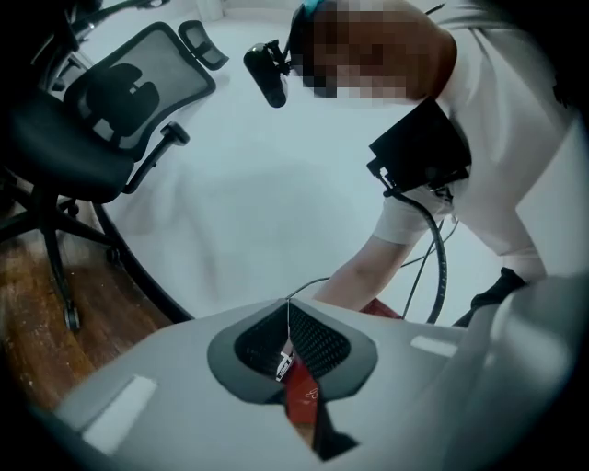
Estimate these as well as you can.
Operator: If you measured straight from the spot at (179, 266) to the spot at (208, 313) with a ruler, what would you get? Tell me briefly.
Robot: It comes to 206 millimetres.
Operator: What's the camera depth reading for the spot at (291, 136)? Tell me briefly.
Robot: The spot at (291, 136) sits about 437 millimetres away.
Operator: Give an estimate of the distance between the spot at (297, 163) and the spot at (291, 136). Tell me briefly.
Robot: 112 millimetres
Operator: What's the distance to the spot at (179, 266) from the camera position? Tell me briefly.
Robot: 424 millimetres from the camera.
Operator: Tell me the distance from the viewpoint to the spot at (297, 163). Tell me briefly.
Robot: It's roughly 440 millimetres from the lens.
Operator: How much distance separates the camera from the spot at (385, 123)? Tell me briefly.
Robot: 466 millimetres from the camera.
Operator: need distance the spot at (214, 130) to the spot at (385, 123)
Tell me briefly.
Robot: Somewhere around 727 millimetres.
